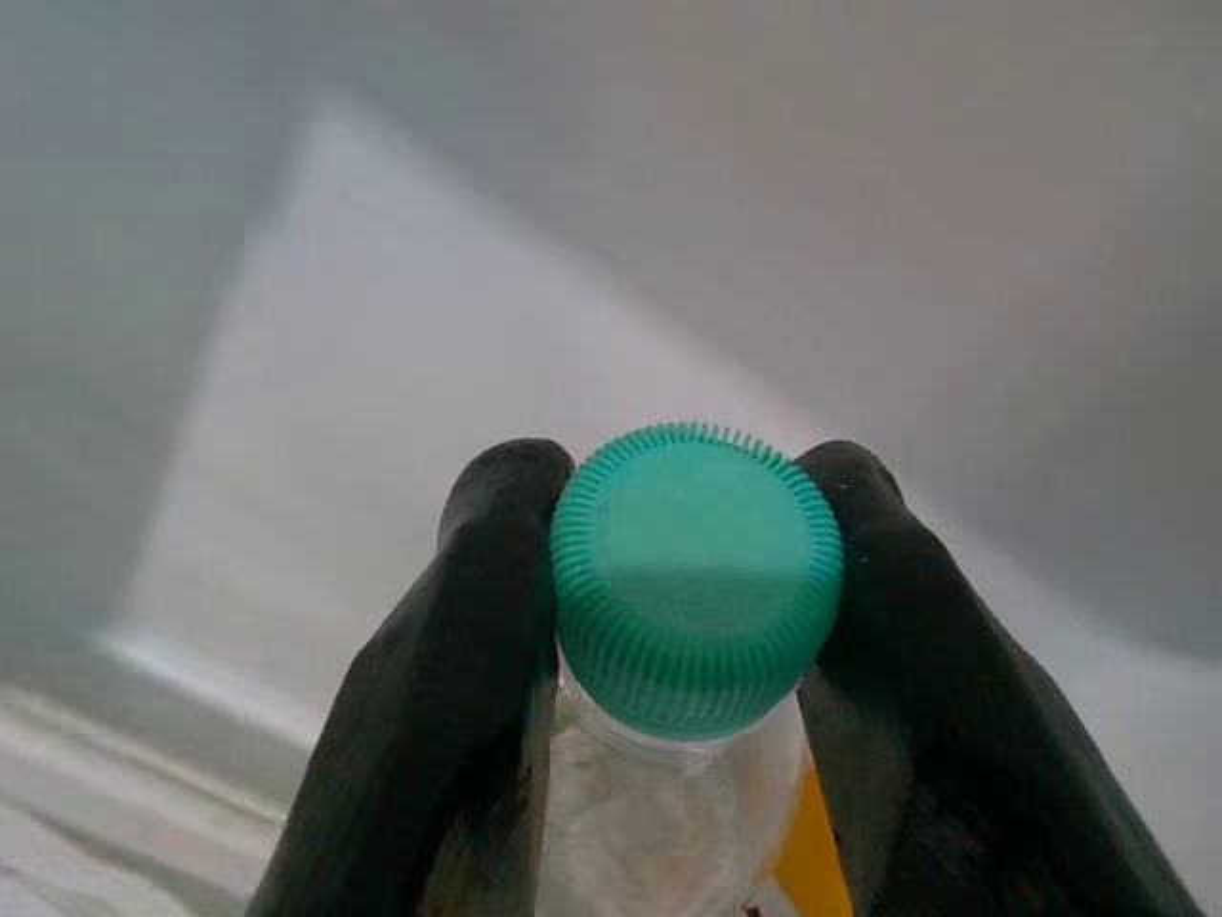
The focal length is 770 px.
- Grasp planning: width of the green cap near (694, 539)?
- My estimate is 2.8 cm.
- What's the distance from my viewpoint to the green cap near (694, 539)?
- I'd estimate 7.8 cm.
